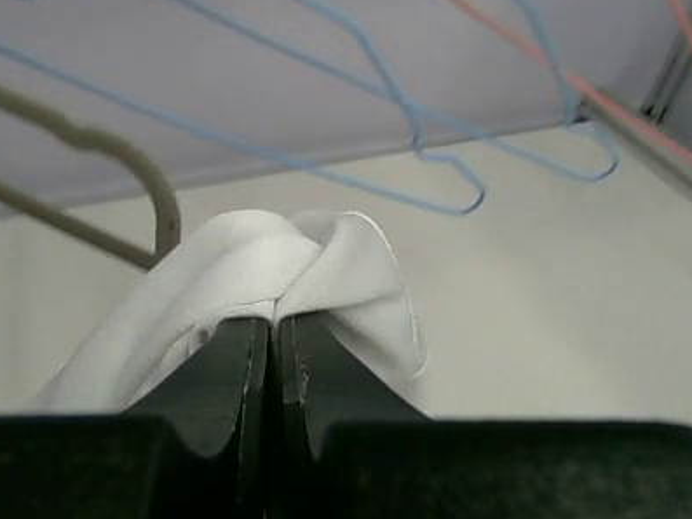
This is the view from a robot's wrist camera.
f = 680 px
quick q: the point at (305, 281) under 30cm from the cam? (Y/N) Y.
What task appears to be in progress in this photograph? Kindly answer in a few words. Handling a piece of white fabric
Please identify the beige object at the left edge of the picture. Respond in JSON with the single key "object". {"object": "clothes hanger"}
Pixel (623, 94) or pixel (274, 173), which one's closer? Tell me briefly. I'd say pixel (274, 173).
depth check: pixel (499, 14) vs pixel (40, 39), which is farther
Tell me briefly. It's pixel (499, 14).
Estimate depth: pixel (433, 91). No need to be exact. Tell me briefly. The camera is 95cm from pixel (433, 91).
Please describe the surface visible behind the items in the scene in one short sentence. The items are in front of a plain, pale surface with a greyish area along the top.
